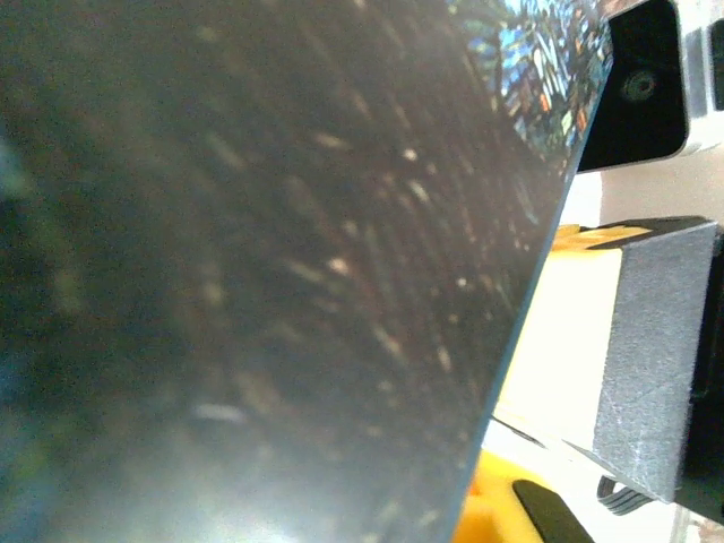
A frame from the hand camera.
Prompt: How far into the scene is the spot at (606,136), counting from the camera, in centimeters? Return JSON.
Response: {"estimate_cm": 13.3}

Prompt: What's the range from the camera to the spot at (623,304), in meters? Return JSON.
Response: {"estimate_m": 0.077}

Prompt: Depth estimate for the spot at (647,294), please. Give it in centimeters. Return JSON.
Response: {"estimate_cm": 8.1}

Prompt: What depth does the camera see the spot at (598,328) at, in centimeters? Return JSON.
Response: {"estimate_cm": 7.4}

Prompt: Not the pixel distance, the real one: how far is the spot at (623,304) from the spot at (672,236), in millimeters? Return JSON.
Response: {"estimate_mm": 20}

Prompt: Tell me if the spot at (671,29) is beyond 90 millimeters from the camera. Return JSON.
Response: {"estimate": true}

